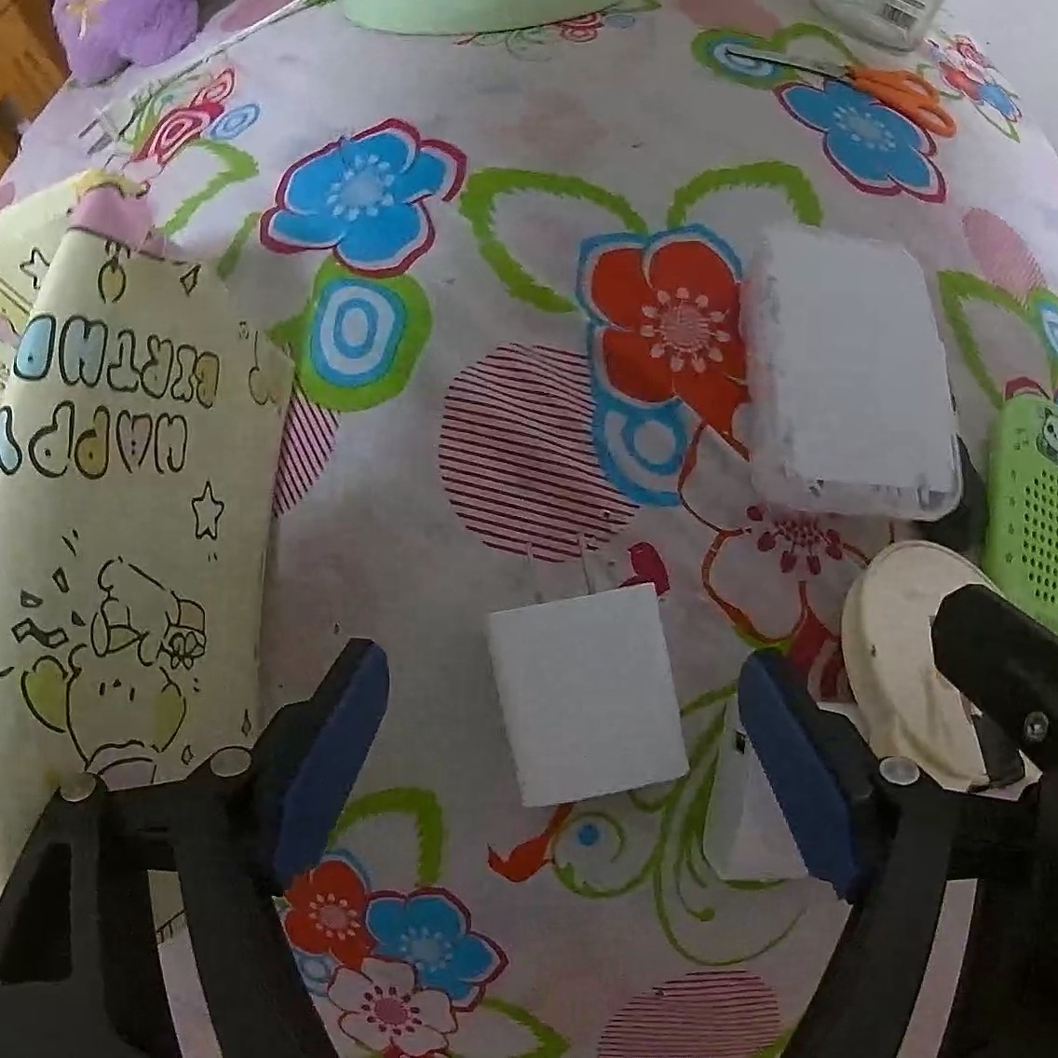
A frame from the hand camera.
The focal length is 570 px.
Width of the white charger cube at pixel [584, 696] please. Use centimetres. Round it.
4 cm
The white charger cube at pixel [584, 696] to the yellow birthday bag at pixel [115, 499], how far in centimetres? Round it.
10 cm
Which sits further from the lens, the flowered counter at pixel [513, 239] or the yellow birthday bag at pixel [115, 499]?
The flowered counter
